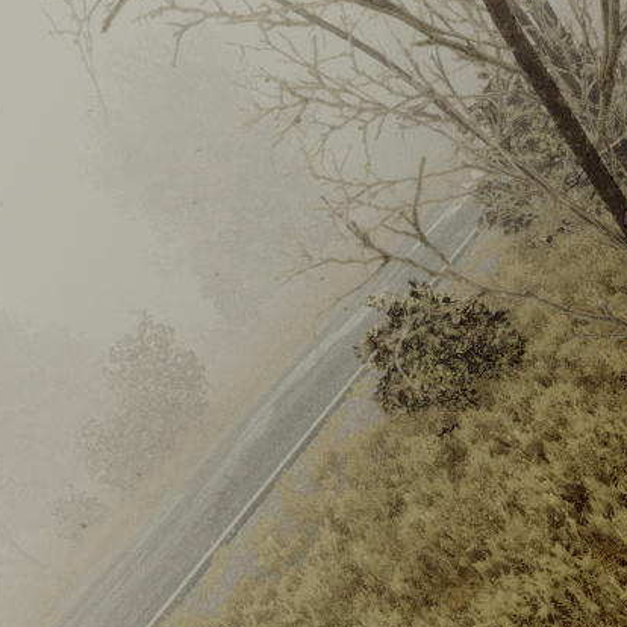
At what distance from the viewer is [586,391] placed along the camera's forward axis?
18.6 ft

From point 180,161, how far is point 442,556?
1183 inches

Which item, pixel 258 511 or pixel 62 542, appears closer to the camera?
pixel 258 511

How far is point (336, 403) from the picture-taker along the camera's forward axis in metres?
11.2

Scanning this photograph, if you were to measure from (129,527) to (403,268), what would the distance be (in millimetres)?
13742

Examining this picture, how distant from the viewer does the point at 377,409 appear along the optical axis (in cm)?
957

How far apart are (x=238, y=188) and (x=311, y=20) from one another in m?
23.1

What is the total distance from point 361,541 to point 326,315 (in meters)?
16.1

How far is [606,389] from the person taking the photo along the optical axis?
5165 mm

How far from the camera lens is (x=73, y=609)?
13.2 meters

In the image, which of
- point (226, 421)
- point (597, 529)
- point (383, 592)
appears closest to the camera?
point (597, 529)

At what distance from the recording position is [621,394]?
17.4ft

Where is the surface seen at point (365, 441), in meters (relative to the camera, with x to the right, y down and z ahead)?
(0.90, 2.26, 8.27)

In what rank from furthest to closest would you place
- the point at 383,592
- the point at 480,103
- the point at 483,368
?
the point at 480,103, the point at 483,368, the point at 383,592

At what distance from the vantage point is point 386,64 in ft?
21.4

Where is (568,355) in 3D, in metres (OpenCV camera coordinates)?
(3.36, 0.58, 6.42)

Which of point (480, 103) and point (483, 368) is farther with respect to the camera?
point (480, 103)

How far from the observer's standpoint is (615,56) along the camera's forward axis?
12.3ft

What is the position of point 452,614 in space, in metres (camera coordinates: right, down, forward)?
(1.33, 2.90, 4.43)

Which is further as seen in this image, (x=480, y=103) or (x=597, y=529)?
(x=480, y=103)

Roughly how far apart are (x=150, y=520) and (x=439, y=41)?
15.4 m

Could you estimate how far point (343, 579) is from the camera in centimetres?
569
